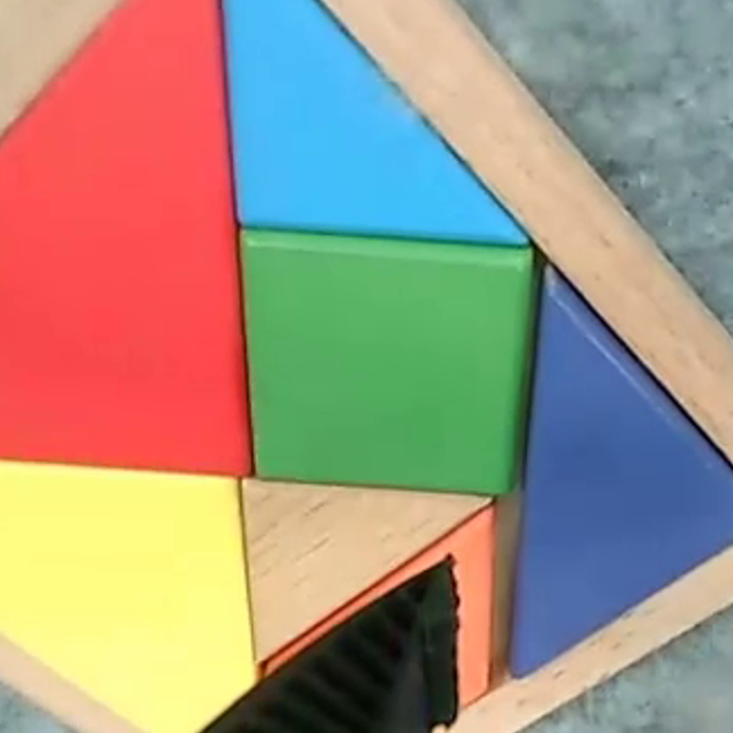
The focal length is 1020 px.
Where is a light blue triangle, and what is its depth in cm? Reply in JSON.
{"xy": [335, 154], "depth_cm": 11.7}
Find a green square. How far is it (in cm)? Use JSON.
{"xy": [385, 342], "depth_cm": 12.9}
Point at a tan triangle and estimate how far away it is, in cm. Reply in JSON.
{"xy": [324, 544], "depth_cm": 14.6}
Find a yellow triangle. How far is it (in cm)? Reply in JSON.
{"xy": [109, 573], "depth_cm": 15.1}
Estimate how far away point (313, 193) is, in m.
0.120
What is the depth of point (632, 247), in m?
0.122
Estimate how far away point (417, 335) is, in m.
0.128
